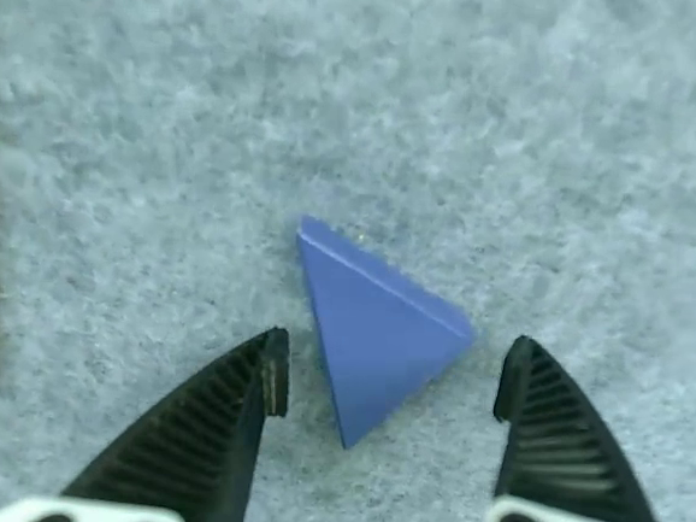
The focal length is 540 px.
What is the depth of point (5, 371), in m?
0.14
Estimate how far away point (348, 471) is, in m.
0.15
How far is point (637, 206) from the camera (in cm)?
11.1
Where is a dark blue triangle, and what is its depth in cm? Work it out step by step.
Position in the image: (389, 335)
Edges: (319, 333), (450, 304)
Apparent span = sqrt((450 - 319)^2 + (333 - 304)^2) = 134 px
Actual span: about 3.1 cm
Depth = focal length * actual span / apparent span = 540 * 3.1 / 134 = 12.5 cm
